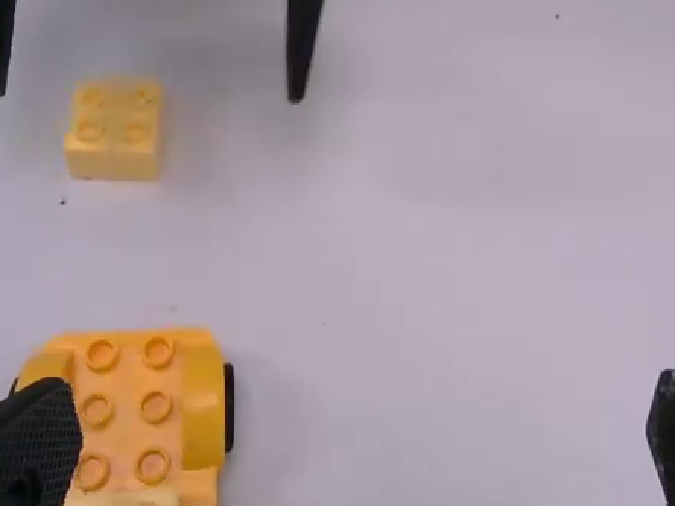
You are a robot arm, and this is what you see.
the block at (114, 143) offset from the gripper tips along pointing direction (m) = 0.133
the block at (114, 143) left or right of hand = left
